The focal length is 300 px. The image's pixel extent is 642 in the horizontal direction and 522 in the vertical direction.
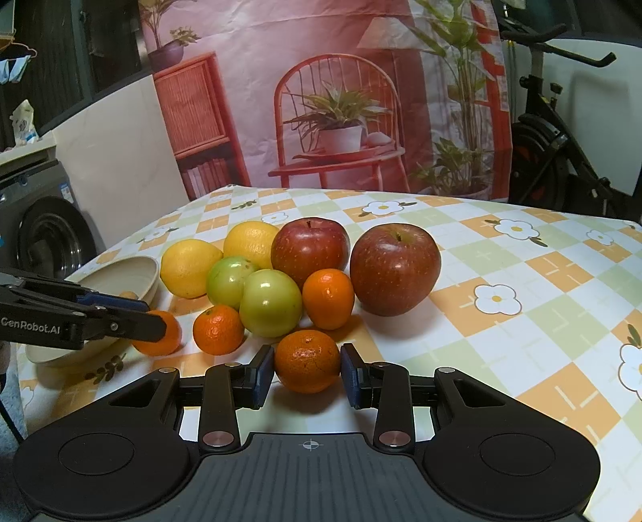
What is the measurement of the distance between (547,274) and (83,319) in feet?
1.109

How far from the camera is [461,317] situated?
0.626ft

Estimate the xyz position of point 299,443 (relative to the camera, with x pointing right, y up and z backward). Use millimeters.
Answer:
(-2, -35, -58)

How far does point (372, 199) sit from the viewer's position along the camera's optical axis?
42.8 centimetres

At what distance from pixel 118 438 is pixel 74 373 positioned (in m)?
0.248

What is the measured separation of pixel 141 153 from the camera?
1.050 metres

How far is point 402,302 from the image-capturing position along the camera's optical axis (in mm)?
185

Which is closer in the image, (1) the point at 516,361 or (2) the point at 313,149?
(1) the point at 516,361

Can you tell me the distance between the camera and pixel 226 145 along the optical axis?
32.72 inches

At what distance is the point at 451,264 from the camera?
24.8cm

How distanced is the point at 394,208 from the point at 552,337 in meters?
0.273

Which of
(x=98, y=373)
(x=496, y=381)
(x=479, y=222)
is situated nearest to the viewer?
(x=496, y=381)

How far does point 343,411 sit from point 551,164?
1236 millimetres

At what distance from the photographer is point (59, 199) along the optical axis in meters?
0.888

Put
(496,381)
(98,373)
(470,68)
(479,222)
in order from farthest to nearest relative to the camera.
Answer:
1. (470,68)
2. (479,222)
3. (98,373)
4. (496,381)

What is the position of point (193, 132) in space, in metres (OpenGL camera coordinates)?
(-0.349, 0.454, -0.791)

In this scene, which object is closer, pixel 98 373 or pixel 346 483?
pixel 346 483

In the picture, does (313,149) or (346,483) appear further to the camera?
(313,149)

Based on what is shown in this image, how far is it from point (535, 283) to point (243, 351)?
0.242 m

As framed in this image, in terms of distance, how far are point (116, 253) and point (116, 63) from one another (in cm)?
123.6

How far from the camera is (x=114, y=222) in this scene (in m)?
1.176

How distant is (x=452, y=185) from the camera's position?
998 mm

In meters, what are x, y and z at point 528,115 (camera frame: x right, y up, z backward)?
(0.901, 0.674, -0.830)
